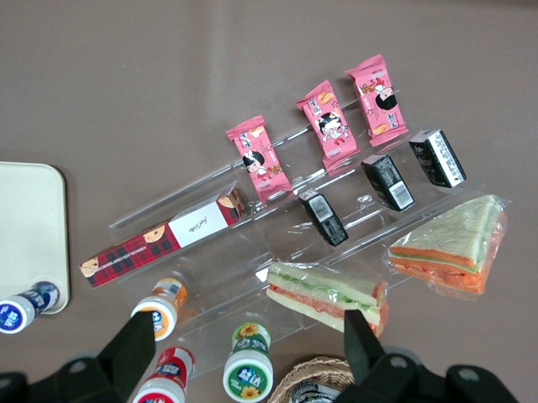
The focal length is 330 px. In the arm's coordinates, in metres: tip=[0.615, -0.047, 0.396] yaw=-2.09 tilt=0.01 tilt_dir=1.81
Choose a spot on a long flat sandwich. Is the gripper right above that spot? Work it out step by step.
Long flat sandwich: at (328, 293)
Where the gripper would land: (269, 206)
Error right in the image ≈ 0.064 m
Error up in the image ≈ -0.074 m
Image right, in the arm's axes = (cos(yaw), sin(yaw)) = (cos(-2.09), sin(-2.09)) = (-0.496, -0.868)
Image up, in the arm's axes = (-sin(yaw), cos(yaw)) = (0.868, -0.496)
Move = error right * image right + error up * image up = 0.064 * (-0.496, -0.868) + (-0.074) * (0.868, -0.496) = (-0.096, -0.019) m
Goal = tip + move = (0.615, -0.047) + (-0.096, -0.019) = (0.519, -0.066) m
Distance to move = sqrt((-0.096)^2 + (-0.019)^2) = 0.098 m
Lined up (within 0.02 m)? 0.098 >= 0.02, so no
